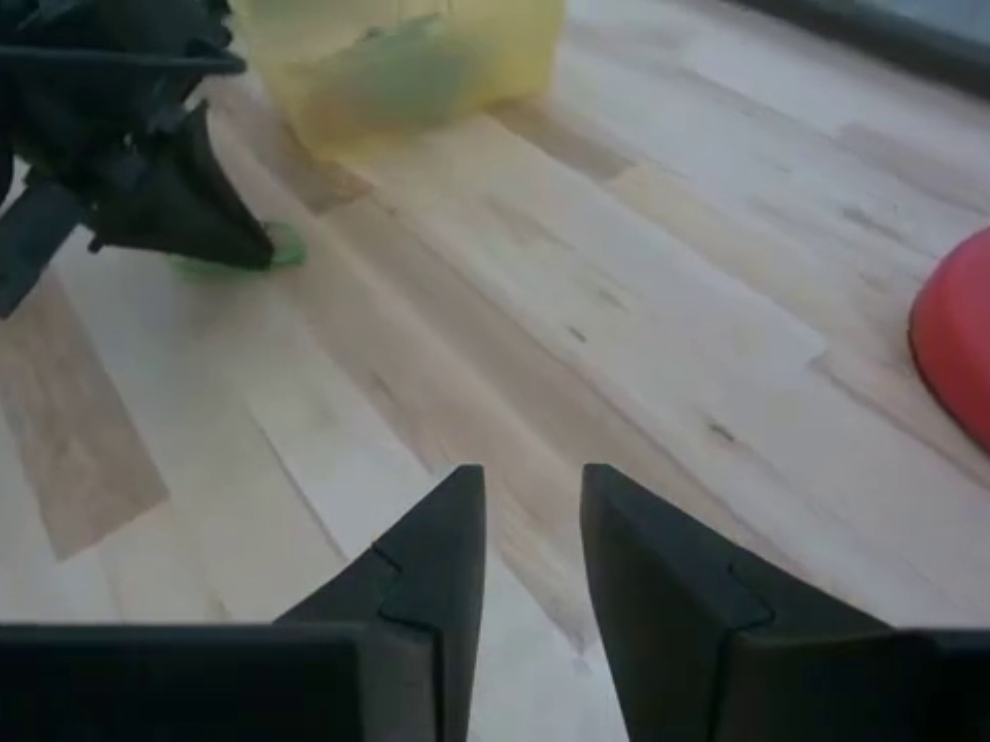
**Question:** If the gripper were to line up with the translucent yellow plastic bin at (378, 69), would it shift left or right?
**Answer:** left

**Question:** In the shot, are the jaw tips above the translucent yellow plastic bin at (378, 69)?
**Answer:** no

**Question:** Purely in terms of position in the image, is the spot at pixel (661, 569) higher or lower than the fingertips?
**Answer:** lower

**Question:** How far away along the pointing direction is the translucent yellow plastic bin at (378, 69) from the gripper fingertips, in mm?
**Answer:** 318

